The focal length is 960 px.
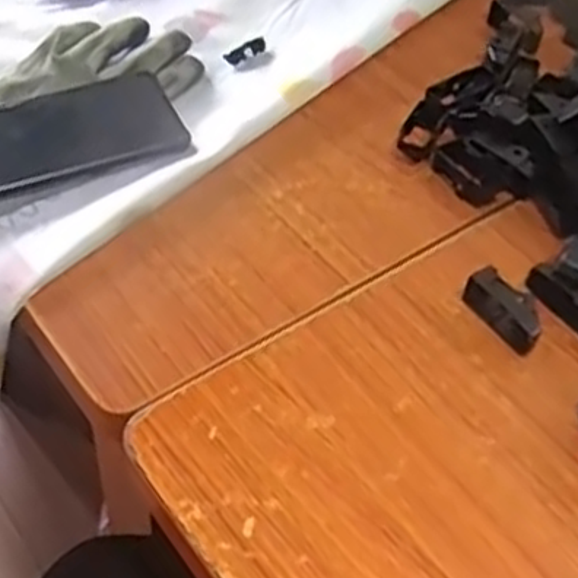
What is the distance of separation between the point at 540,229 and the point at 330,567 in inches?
10.09

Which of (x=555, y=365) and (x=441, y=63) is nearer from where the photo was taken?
(x=555, y=365)

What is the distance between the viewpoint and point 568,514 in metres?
0.472

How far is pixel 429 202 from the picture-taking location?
602 millimetres

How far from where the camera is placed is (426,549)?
454 mm

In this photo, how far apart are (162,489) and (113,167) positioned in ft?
0.715

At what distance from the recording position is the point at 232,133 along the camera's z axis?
2.028 ft

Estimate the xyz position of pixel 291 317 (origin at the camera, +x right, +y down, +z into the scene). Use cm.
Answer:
(0.1, 1.5, 53.3)

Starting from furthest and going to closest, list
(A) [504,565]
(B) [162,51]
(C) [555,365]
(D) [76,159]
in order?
(B) [162,51]
(D) [76,159]
(C) [555,365]
(A) [504,565]

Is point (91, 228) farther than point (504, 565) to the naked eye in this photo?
Yes

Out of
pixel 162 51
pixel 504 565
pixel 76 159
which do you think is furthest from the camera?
pixel 162 51

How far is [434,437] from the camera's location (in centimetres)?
49.1

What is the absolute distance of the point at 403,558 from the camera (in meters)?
0.450

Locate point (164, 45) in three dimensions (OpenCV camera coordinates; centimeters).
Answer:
(-8.6, -16.8, 65.2)

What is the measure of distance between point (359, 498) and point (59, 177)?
0.266 m

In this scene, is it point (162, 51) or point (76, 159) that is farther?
point (162, 51)

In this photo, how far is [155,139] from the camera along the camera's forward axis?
60.0 centimetres

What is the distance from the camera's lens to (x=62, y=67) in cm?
62.3

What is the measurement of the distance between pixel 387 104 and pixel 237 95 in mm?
101

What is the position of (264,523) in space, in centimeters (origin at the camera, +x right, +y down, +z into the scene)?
(-1.2, 10.9, 45.6)

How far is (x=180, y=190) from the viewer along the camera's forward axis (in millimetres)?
588

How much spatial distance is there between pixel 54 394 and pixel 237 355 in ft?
2.055

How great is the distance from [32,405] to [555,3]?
703 millimetres
